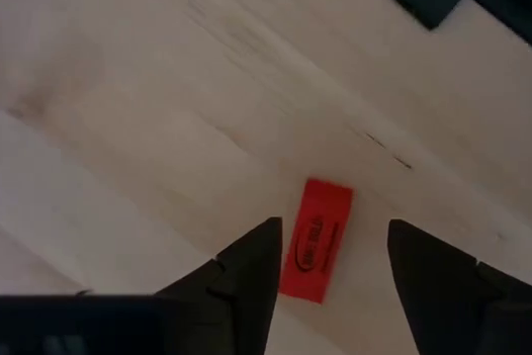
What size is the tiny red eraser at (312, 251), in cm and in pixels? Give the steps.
Real span ≈ 5.1 cm
Edge pixels: (301, 297), (331, 183)
Apparent span = sqrt((331 - 301)^2 + (297 - 183)^2) = 118 px
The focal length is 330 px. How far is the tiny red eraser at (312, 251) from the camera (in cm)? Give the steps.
Depth = focal length * real span / apparent span = 330 * 5.1 / 118 = 14.3 cm
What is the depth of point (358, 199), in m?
0.143
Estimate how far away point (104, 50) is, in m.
0.139
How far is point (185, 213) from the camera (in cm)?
14.5
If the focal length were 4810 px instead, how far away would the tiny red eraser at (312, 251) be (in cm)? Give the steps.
Depth = focal length * real span / apparent span = 4810 * 5.1 / 118 = 207.9 cm
